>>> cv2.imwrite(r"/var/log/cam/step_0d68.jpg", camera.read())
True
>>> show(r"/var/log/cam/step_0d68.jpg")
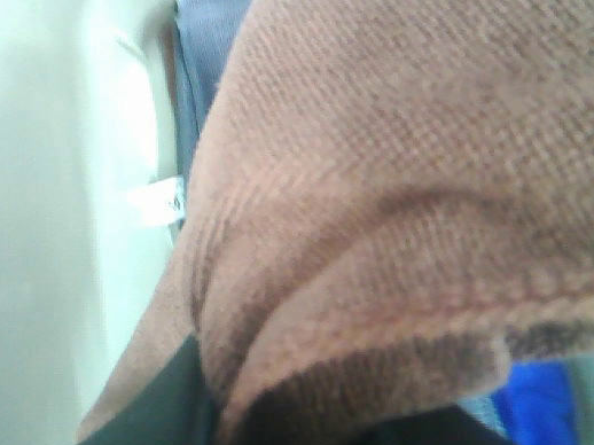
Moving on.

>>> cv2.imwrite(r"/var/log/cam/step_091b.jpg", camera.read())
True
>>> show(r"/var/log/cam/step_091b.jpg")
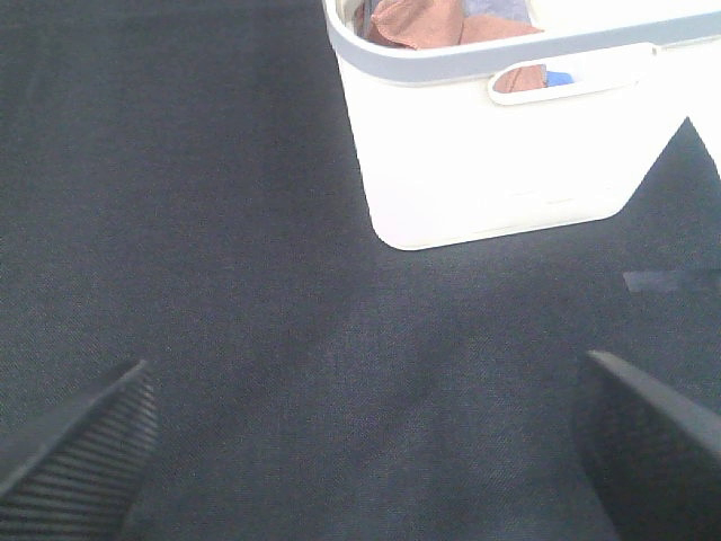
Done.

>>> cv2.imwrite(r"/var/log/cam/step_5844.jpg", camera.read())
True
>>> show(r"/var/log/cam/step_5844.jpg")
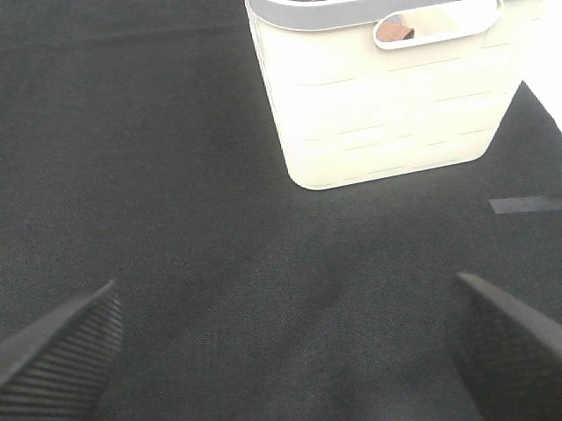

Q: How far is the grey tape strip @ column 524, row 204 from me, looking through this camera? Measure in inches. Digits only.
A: 16.6
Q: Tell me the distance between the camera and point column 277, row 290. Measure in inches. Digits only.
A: 15.1
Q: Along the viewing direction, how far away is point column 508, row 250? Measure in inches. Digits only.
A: 15.5
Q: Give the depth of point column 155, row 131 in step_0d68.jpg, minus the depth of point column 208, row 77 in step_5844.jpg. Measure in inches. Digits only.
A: -8.3
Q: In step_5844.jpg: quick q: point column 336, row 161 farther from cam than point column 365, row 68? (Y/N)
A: Y.
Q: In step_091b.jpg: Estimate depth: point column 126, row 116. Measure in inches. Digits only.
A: 22.1
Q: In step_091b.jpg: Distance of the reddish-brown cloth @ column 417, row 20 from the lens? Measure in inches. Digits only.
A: 18.8
